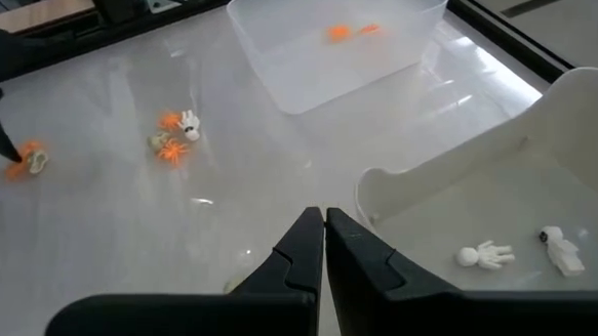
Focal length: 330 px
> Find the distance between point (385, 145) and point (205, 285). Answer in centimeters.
~18.7 cm
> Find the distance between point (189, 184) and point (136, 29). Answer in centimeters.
~27.1 cm
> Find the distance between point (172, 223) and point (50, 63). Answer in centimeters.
~31.9 cm
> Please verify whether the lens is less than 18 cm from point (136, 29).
No
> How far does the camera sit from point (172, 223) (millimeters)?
~275 mm
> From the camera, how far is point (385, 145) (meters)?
~0.295 m
